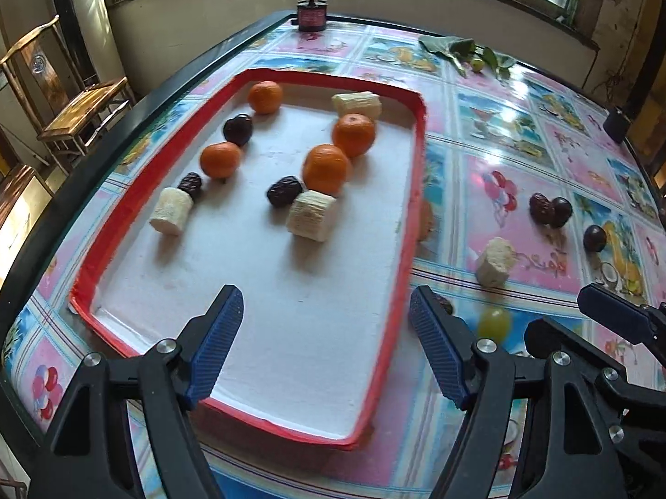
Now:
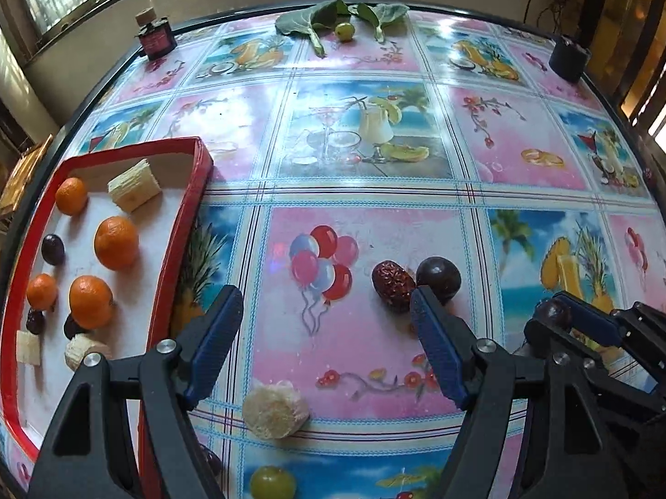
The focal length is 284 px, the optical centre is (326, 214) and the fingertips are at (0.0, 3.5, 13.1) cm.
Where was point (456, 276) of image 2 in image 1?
[569, 212]
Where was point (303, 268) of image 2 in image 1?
[492, 190]
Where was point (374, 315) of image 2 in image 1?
[530, 224]
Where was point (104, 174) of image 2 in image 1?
[298, 94]
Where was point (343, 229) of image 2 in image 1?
[506, 176]
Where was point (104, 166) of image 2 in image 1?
[301, 86]
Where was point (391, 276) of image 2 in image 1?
[543, 199]
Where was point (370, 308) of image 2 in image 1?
[528, 220]
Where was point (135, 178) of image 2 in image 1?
[365, 99]
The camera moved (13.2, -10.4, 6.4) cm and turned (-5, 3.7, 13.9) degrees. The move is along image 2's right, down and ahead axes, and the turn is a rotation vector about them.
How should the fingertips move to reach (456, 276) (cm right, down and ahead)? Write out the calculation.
Match in image 1: (569, 212)
Lens distortion: too large to triangulate
Depth ≈ 12.9 cm
Right of the camera ≈ 6.5 cm
Down from the camera ≈ 3.1 cm
Offset = (right, down, depth) - fingertips = (6.5, 3.1, 12.9) - (0.0, 3.5, 13.1) = (6.5, -0.4, -0.2) cm
Between the fingers? no
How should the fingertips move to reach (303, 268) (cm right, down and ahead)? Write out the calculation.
Match in image 1: (492, 190)
Lens distortion: too large to triangulate
Depth ≈ 16.0 cm
Right of the camera = (x - centre x) × depth / focal length = (303 - 326) × 16.0 / 284 = -1.3 cm
Down from the camera = (y - centre y) × depth / focal length = (268 - 214) × 16.0 / 284 = 3.0 cm
Offset = (right, down, depth) - fingertips = (-1.3, 3.0, 16.0) - (0.0, 3.5, 13.1) = (-1.3, -0.5, 2.9) cm
Between the fingers? no
